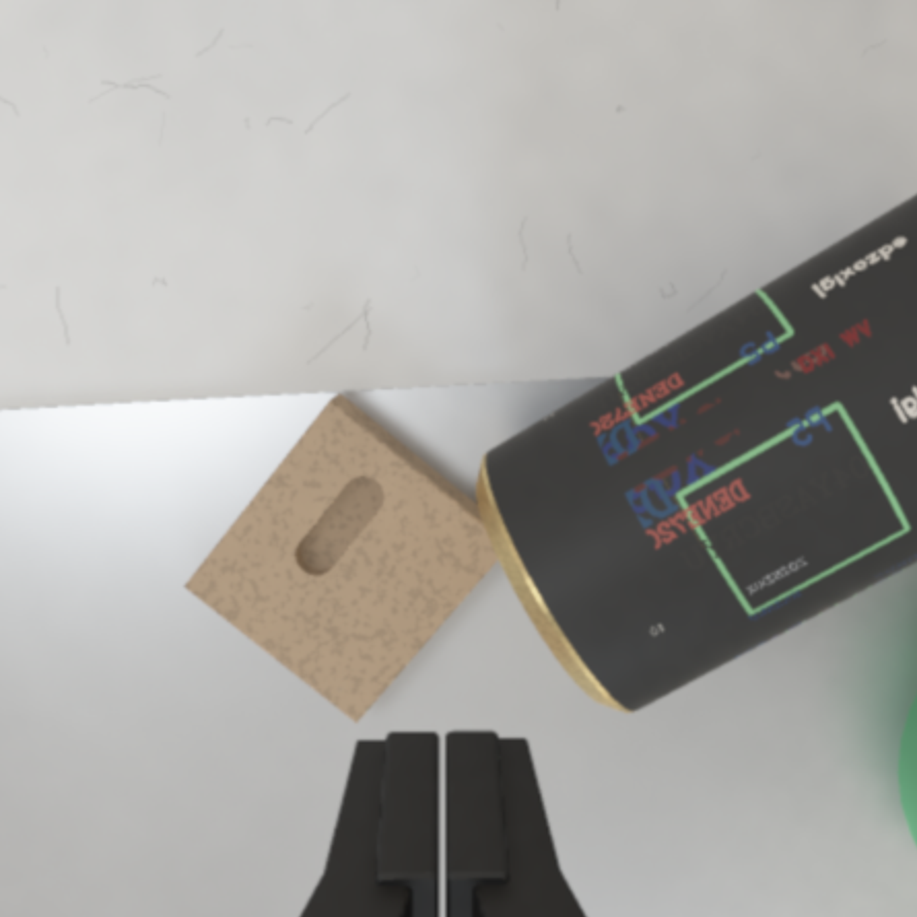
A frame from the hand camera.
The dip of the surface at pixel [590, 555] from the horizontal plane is 15 degrees.
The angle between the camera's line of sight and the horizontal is 76 degrees.
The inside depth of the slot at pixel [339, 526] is 0.5 centimetres.
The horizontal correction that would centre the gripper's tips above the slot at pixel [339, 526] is 4.3 centimetres.
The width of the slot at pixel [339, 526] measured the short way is 1.0 centimetres.
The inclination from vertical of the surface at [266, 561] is 90 degrees.
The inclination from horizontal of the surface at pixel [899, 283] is 45 degrees.
